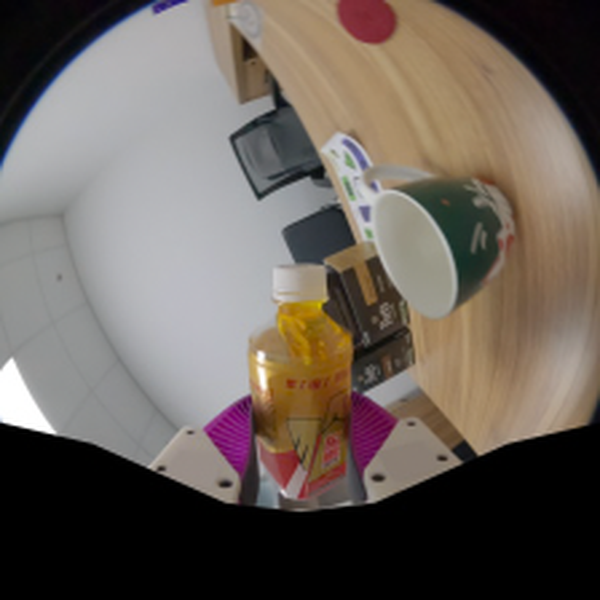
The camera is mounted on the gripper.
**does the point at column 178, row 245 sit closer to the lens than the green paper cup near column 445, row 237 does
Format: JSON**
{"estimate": false}

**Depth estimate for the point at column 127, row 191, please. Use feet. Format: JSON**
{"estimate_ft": 3.8}

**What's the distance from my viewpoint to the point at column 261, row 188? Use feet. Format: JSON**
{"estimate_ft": 3.6}

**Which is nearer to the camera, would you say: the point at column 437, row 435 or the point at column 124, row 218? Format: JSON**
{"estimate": "point at column 124, row 218"}

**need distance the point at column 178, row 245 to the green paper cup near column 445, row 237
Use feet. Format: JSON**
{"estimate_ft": 5.2}

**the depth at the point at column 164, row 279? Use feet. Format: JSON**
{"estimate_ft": 4.6}

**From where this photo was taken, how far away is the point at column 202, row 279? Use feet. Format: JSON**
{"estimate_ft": 4.8}

